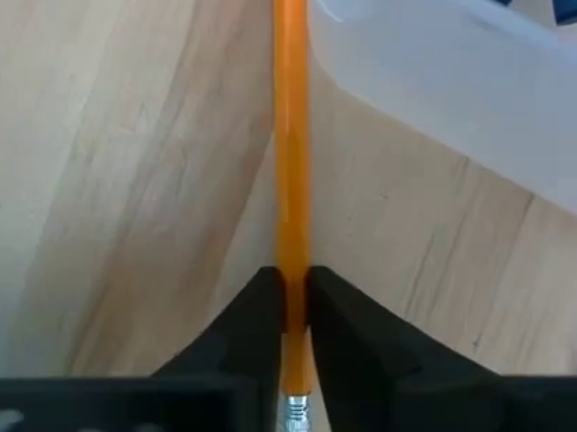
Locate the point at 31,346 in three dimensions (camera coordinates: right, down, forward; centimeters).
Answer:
(-5.4, 2.8, 9.0)

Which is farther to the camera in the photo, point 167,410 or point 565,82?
point 565,82

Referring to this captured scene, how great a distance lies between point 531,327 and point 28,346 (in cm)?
10.9

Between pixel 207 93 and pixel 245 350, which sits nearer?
pixel 245 350

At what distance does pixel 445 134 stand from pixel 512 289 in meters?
0.037

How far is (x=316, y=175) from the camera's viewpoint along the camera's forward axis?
3.60 inches

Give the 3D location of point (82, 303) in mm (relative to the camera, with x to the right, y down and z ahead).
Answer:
(-43, 18, 90)

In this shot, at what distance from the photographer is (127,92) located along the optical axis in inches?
3.37

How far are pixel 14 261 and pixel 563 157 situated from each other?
0.115 m

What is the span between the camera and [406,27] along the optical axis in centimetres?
8.8

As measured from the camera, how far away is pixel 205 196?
0.296ft

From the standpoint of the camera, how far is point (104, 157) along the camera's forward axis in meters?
0.087

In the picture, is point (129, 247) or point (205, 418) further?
point (129, 247)

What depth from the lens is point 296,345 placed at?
3.75 inches

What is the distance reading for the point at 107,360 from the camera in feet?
0.304

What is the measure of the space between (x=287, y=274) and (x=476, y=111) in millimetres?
50

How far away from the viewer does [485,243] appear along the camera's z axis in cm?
9.9

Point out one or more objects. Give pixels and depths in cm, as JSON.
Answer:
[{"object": "orange pencil", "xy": [288, 122], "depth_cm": 8.8}]
